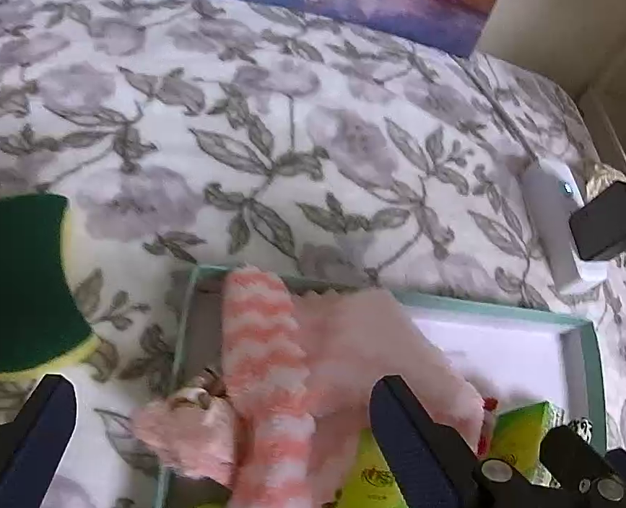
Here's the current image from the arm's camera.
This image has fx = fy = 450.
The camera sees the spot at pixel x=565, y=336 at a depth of 31 cm.
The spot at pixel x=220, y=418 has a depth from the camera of 16 cm.
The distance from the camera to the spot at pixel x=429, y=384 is 20 cm.
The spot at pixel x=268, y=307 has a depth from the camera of 20 cm.
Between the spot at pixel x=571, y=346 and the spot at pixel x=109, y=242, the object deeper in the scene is the spot at pixel x=571, y=346.
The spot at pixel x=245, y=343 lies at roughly 18 cm from the camera.
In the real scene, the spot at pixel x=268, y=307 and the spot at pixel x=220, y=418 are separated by 6 cm, point to point.
